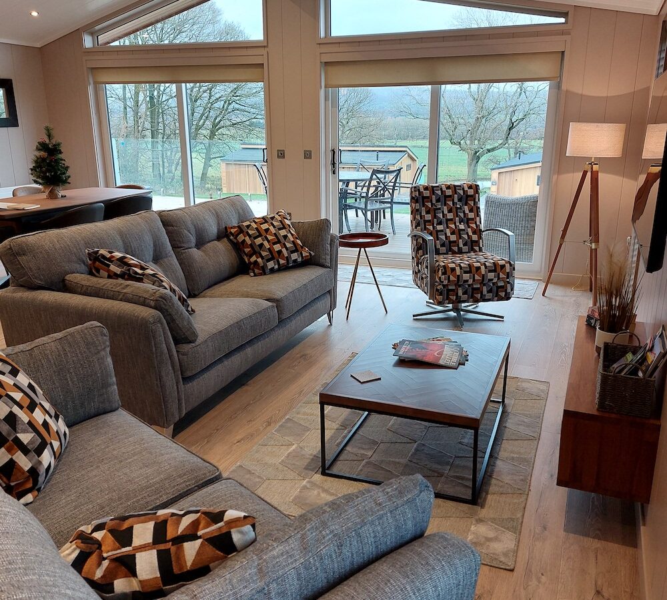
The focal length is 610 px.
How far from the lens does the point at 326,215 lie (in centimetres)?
618

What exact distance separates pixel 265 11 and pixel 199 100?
3.86 ft

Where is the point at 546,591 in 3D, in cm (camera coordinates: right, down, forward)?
(67, 92, 191)

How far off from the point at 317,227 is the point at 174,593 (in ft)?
11.6

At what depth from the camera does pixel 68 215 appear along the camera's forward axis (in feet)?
15.3

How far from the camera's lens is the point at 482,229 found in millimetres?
4824

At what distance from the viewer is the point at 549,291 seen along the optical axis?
17.0 ft

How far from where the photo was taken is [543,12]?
5023 mm

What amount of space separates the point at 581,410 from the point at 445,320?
234cm

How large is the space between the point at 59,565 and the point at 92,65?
270 inches

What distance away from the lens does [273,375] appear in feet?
11.6

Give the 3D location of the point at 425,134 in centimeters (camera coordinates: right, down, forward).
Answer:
(86, -155, 569)

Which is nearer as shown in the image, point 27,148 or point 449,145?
point 449,145

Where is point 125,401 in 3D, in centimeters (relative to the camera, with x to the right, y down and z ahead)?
(-94, 45, 273)

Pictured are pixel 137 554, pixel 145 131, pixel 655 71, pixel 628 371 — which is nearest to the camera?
pixel 137 554

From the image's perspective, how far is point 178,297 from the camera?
300cm

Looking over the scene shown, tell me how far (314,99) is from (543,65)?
206cm

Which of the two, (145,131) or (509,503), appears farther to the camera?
(145,131)

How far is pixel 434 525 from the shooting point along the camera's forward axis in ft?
7.29

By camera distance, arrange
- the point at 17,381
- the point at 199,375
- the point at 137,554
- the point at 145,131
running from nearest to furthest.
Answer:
the point at 137,554, the point at 17,381, the point at 199,375, the point at 145,131

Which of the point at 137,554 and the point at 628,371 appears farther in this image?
the point at 628,371

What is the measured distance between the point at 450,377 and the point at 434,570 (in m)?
1.66

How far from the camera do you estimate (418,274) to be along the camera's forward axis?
14.7ft
